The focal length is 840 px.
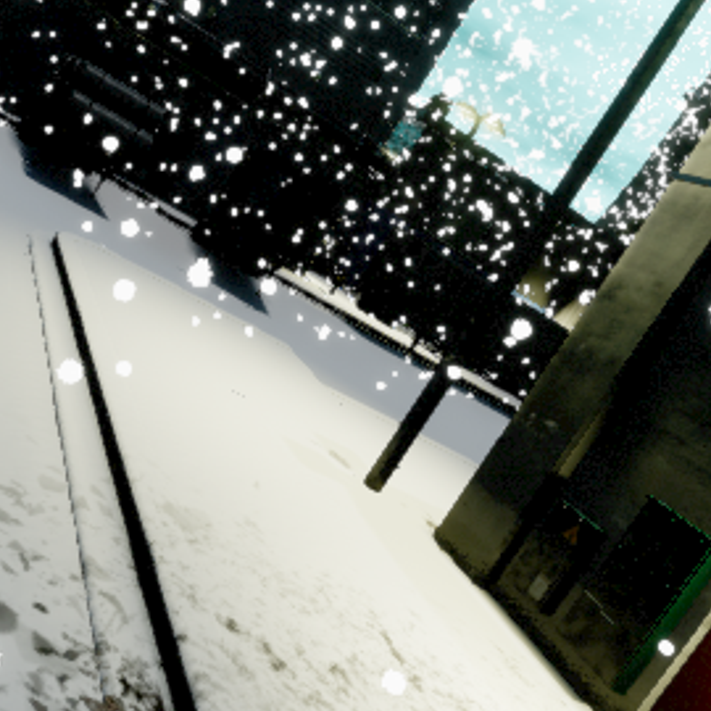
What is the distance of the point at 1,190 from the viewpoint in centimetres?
1556

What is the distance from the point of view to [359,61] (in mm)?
33876

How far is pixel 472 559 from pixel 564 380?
2.21 metres

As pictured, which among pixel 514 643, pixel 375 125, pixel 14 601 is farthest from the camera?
pixel 375 125

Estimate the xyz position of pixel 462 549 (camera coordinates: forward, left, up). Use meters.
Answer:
(10.02, -1.08, -2.12)

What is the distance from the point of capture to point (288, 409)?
470 inches

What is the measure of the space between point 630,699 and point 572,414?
9.09 ft

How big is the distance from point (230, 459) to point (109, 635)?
363cm

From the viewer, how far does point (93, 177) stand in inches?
1084

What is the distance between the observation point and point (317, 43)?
108 ft

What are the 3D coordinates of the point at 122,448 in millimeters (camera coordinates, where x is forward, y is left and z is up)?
(6854, 1965, -768)

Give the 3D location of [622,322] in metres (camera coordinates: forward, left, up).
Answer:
(9.64, -2.73, 0.40)

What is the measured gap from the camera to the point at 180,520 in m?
6.39

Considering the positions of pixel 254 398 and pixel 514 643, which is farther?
pixel 254 398

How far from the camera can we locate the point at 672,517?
8258mm

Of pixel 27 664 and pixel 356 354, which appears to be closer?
pixel 27 664

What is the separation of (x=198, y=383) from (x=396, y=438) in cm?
250

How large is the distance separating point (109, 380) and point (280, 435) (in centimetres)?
279

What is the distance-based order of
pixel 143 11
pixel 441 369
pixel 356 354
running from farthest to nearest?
pixel 143 11
pixel 356 354
pixel 441 369

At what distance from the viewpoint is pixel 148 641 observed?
506 centimetres

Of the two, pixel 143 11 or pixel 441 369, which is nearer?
pixel 441 369

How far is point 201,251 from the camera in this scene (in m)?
26.0

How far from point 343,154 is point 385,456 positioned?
2625 cm
